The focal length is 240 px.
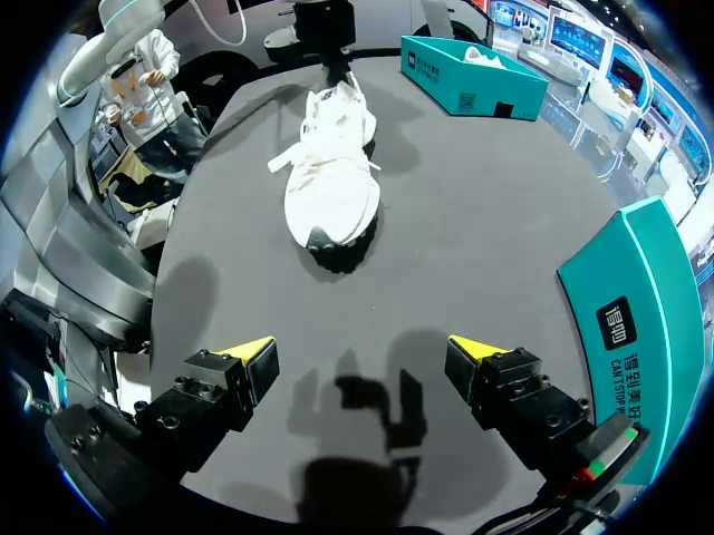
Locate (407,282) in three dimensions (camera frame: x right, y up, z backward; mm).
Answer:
(55, -29, -265)

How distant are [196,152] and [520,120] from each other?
1.451 meters

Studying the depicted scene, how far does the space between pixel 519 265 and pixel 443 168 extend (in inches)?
7.67

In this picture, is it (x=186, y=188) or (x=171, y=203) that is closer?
(x=186, y=188)

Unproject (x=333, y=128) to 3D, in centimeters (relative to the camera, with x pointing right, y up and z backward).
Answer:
(-3.2, 15.4, -25.2)

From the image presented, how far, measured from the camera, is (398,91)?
51.7cm

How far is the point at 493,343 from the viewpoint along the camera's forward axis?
0.219 m

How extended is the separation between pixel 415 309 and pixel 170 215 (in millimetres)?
932

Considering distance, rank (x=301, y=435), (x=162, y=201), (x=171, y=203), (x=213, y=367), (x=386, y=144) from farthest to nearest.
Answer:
(x=162, y=201)
(x=171, y=203)
(x=386, y=144)
(x=301, y=435)
(x=213, y=367)

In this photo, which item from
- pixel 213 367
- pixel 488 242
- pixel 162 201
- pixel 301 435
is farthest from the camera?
pixel 162 201

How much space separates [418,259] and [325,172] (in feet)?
0.482

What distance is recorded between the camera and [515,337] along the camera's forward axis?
0.714 ft

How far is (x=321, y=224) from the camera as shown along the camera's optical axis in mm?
216

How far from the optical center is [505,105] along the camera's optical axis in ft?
1.333

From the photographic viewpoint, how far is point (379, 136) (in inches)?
15.96

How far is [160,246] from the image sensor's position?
63.2 cm

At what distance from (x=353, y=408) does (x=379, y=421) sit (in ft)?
0.101

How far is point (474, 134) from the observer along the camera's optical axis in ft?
1.319

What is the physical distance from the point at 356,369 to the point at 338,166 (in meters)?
0.209

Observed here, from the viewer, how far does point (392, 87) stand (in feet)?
1.758

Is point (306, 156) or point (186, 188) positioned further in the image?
point (186, 188)

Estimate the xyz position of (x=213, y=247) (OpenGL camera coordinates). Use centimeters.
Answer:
(-22.4, 1.4, -31.4)

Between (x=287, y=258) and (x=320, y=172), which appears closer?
(x=320, y=172)
